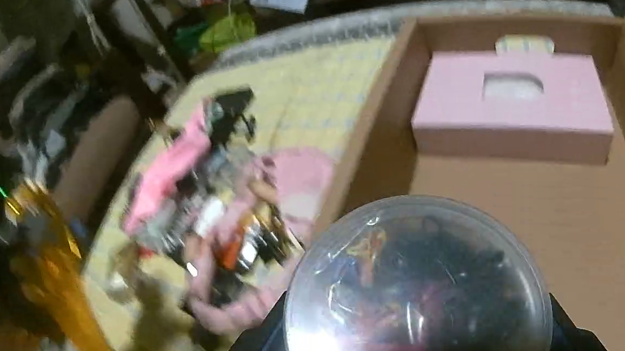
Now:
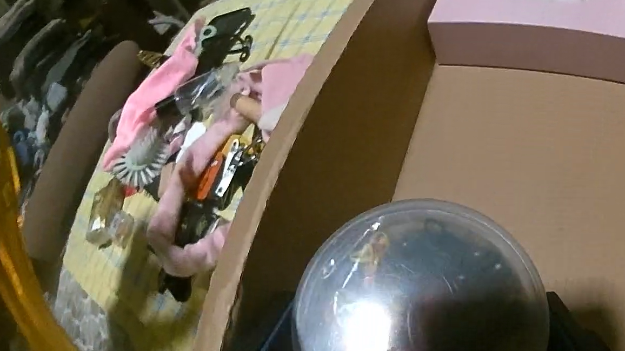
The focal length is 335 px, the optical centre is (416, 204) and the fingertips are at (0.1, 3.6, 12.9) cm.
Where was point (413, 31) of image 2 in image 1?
[402, 128]
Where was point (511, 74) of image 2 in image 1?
[479, 161]
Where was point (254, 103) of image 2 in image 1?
[271, 188]
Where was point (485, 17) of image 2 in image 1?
[458, 117]
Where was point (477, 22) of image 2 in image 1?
[451, 122]
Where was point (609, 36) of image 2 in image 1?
[557, 129]
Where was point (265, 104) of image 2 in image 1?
[281, 190]
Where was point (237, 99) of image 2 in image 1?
[253, 183]
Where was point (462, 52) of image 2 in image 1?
[439, 145]
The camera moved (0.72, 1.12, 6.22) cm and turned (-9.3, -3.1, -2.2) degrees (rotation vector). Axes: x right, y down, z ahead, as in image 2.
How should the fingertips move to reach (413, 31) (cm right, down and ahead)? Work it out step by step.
Match in image 1: (402, 128)
Lens distortion: too large to triangulate
Depth ≈ 19.4 cm
Right of the camera ≈ -0.2 cm
Down from the camera ≈ -11.1 cm
Offset = (right, down, depth) − fingertips = (-0.2, -11.1, 19.4) − (0.1, 3.6, 12.9) = (-0.3, -14.7, 6.5) cm
Would the fingertips close on that exact spot? no
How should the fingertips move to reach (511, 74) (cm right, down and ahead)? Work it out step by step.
Match in image 1: (479, 161)
Lens distortion: too large to triangulate
Depth ≈ 21.9 cm
Right of the camera ≈ 6.8 cm
Down from the camera ≈ -9.2 cm
Offset = (right, down, depth) − fingertips = (6.8, -9.2, 21.9) − (0.1, 3.6, 12.9) = (6.7, -12.8, 9.0) cm
Would the fingertips close on that exact spot? no
